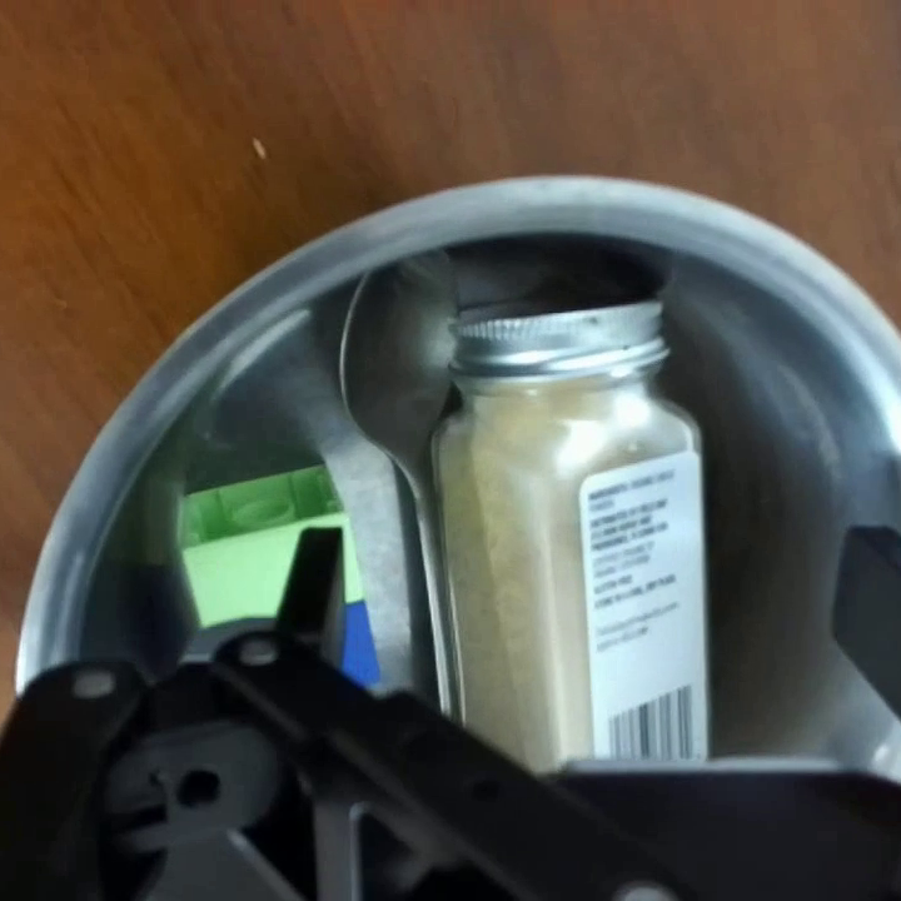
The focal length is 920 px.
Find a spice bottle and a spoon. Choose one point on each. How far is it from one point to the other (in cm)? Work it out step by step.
Spice bottle: pixel (563, 448), depth ≈ 16.7 cm
Spoon: pixel (397, 411), depth ≈ 19.4 cm
Offset across the image ≈ 3.2 cm
Depth offset = 19.4 - 16.7 = 2.7 cm
Total distance = √(offset across the image² + depth offset²) = √(3.2² + 2.7²) = 4.2 cm
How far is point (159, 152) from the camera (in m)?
0.19
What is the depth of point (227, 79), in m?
0.18
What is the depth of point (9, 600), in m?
0.20
